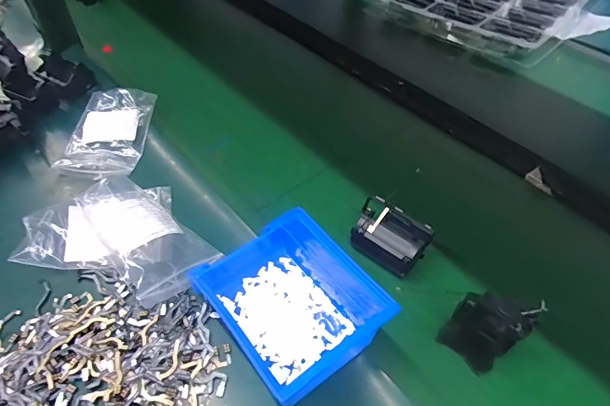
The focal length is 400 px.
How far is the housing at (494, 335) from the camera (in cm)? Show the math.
Edge pixels: (542, 300), (479, 375)
True size ≈ 7.8 cm
Apparent size = √((542 - 479)² + (375 - 300)²) = 98 px
Depth = focal length · true size / apparent size = 400 · 7.8 / 98 = 31.8 cm
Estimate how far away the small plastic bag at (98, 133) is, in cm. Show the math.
Edge pixels: (121, 87), (95, 178)
True size ≈ 12.0 cm
Apparent size = √((121 - 95)² + (178 - 87)²) = 95 px
Depth = focal length · true size / apparent size = 400 · 12.0 / 95 = 50.5 cm
